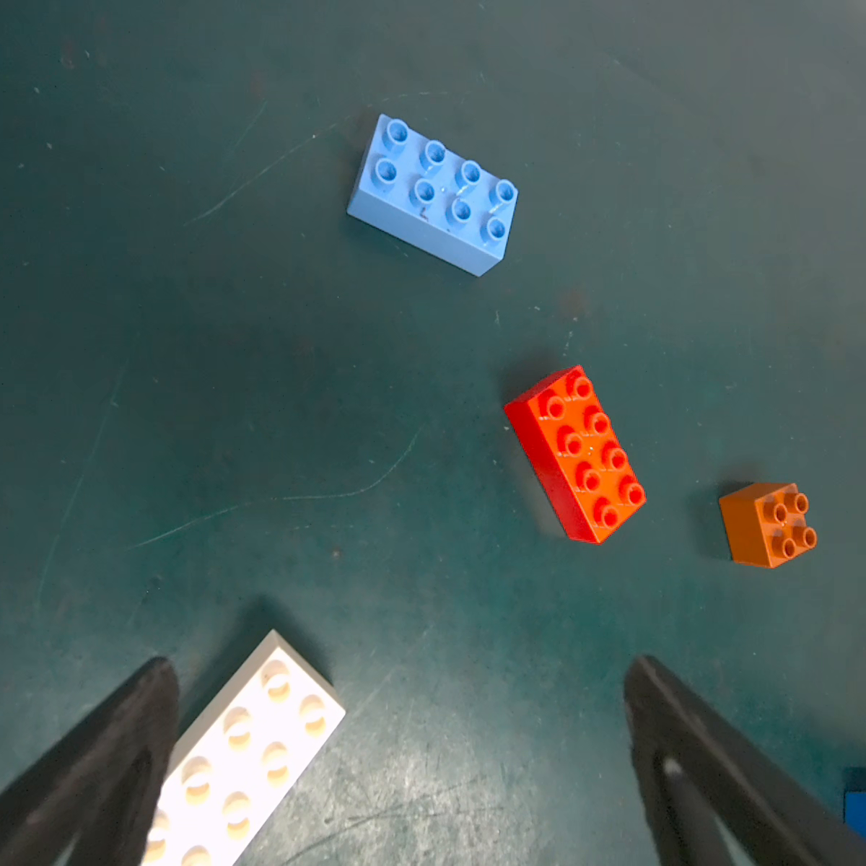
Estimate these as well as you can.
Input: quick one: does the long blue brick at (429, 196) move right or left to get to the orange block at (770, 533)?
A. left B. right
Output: B
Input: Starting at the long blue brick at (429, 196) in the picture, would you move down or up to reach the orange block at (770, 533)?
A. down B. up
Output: A
